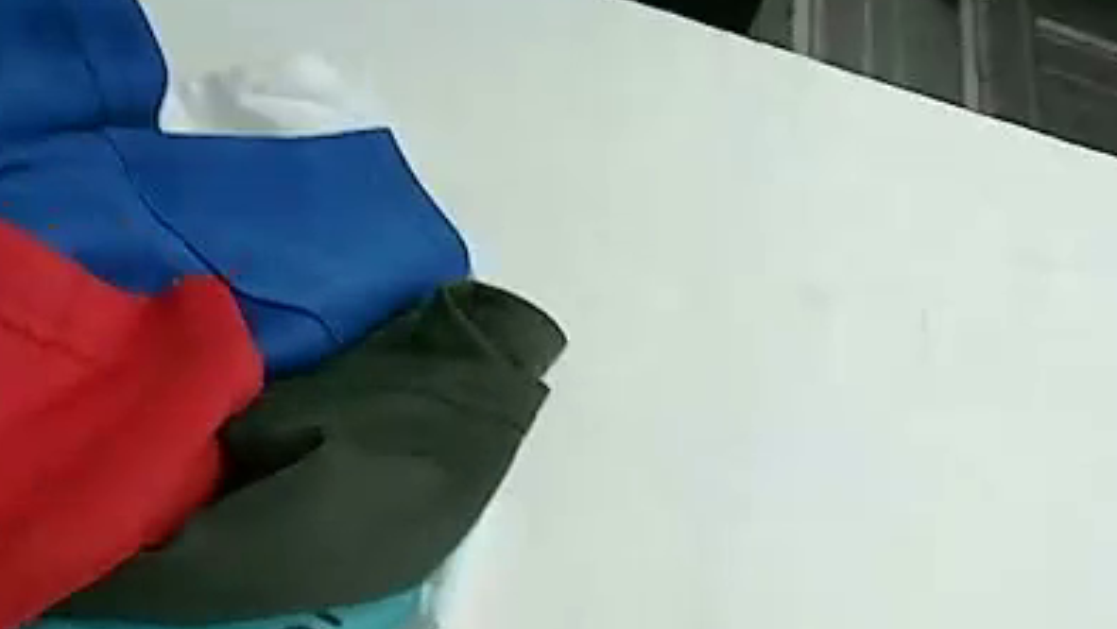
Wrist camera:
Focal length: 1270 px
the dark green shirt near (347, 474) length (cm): 11.1
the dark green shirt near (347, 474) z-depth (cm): 28.0
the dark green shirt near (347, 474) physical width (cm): 5.6
